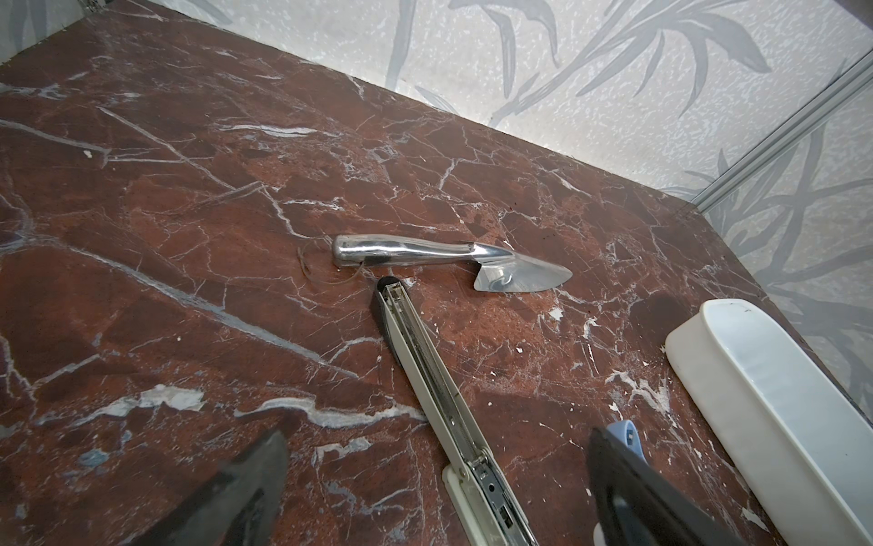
1. In the camera's view, would moving the gripper a little to the left bring it sideways nearer to the shiny metal trowel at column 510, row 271?
Options: yes | no
no
2. Taking x to grow rightward, would the offset dx = x_centre - x_object for the white tray at column 780, row 457 be negative or positive?
Options: positive | negative
negative
